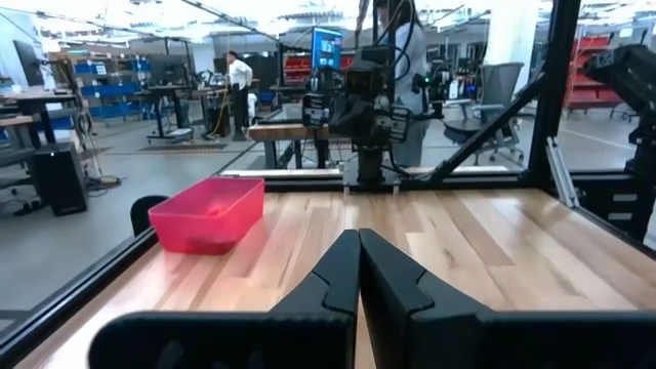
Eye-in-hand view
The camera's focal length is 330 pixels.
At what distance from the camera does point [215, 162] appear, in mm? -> approx. 4359 mm
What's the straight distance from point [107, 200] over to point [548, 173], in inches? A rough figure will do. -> approx. 149 in
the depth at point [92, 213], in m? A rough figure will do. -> approx. 2.98 m
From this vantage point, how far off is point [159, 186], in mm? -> approx. 3542 mm
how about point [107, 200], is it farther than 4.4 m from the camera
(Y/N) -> N
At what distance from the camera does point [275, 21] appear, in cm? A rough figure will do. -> approx. 462 cm
